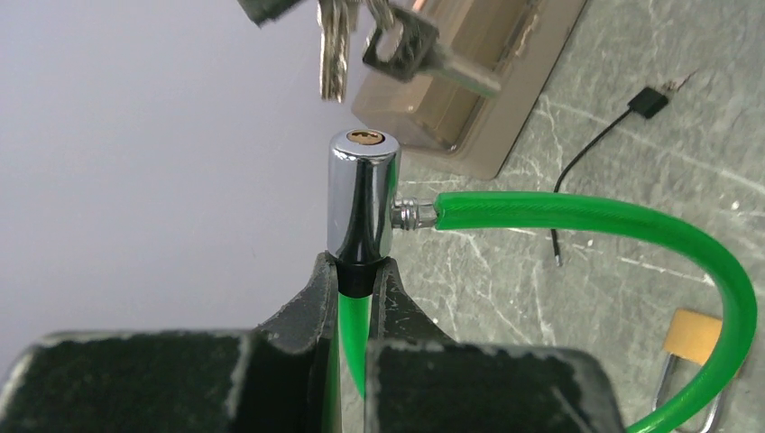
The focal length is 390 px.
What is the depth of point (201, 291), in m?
0.69
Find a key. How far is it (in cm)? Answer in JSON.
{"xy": [420, 56], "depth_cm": 10.6}
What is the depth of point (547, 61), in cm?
63.2
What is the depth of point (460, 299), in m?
0.60
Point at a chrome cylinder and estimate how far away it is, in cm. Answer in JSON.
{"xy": [364, 151], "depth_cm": 11.0}
